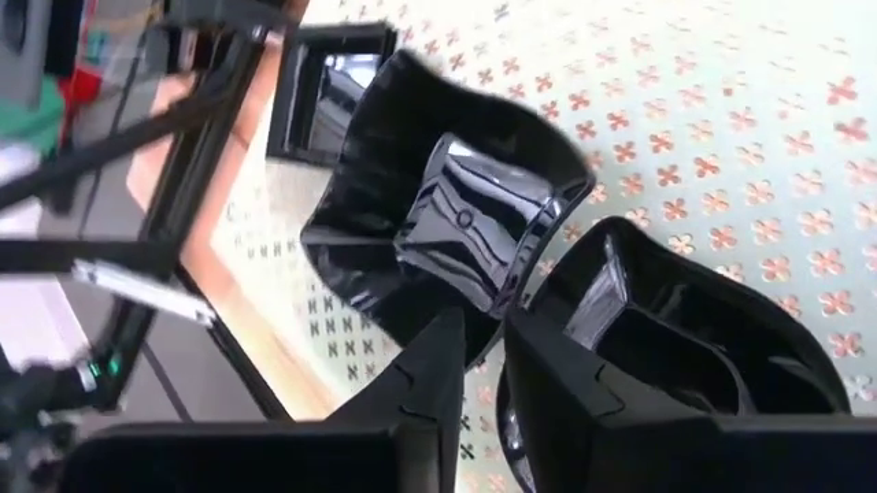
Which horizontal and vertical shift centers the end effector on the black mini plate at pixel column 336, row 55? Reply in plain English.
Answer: For a straight-on approach to the black mini plate at pixel column 336, row 55, shift the end effector 6.1 centimeters left and 6.7 centimeters up.
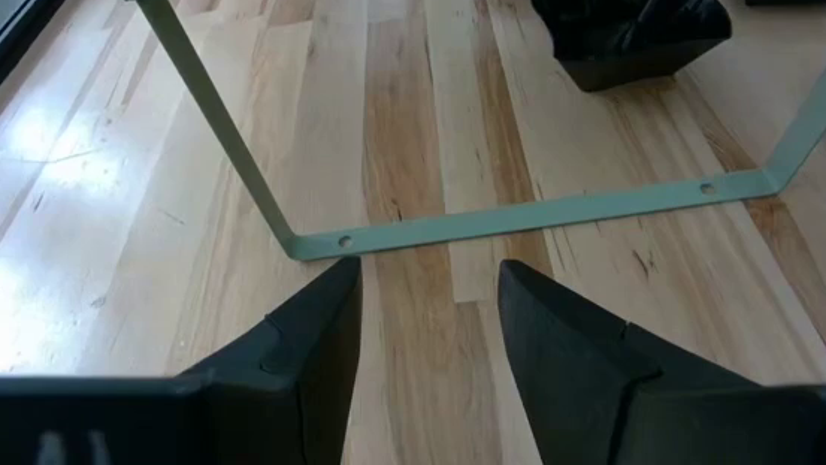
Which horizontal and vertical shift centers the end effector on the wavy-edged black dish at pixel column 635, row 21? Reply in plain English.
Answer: For a straight-on approach to the wavy-edged black dish at pixel column 635, row 21, shift the end effector 13.5 centimeters right and 5.8 centimeters up.
